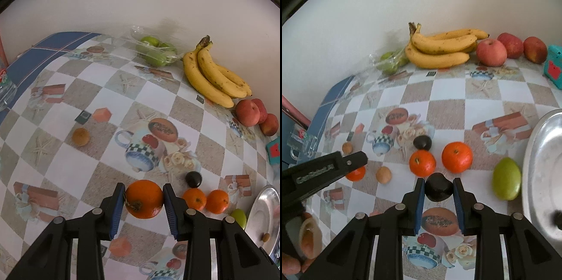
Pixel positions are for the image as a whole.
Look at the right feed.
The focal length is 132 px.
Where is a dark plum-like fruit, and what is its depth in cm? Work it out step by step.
Location: (438, 189)
Opposite edges: (427, 177), (447, 198)
Size in the image = sqrt((447 - 427)^2 + (198 - 177)^2) = 29 px
Actual size: about 2.7 cm
Distance = focal length * actual size / size in the image = 132 * 2.7 / 29 = 12.3 cm
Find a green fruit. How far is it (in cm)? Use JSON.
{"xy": [507, 179], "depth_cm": 12.8}
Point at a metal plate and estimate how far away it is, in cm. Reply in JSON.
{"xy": [545, 138], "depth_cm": 15.2}
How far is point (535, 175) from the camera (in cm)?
14.5
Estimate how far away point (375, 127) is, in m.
0.25
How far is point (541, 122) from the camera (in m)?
0.14
